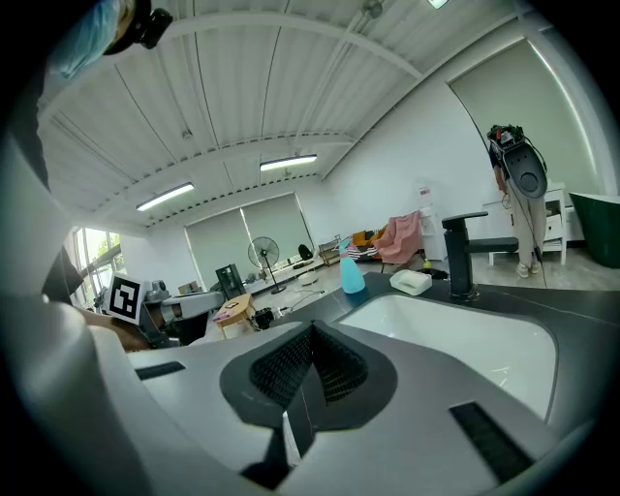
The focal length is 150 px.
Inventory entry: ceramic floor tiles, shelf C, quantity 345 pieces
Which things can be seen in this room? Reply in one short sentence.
In view are a sink with a tap, a bottle, a standing fan, window blinds, ceiling lights and a person wearing a backpack-like device.
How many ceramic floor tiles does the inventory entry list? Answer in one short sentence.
The entry lists 345 pieces.
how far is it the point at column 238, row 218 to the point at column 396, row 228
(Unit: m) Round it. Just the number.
4.0
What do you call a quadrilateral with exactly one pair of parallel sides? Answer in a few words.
A trapezium (or trapezoid)
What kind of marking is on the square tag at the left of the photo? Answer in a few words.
A black-and-white blocky marker pattern
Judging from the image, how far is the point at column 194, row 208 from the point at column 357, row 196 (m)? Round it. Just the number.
4.6
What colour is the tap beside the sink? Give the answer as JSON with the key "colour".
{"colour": "black"}
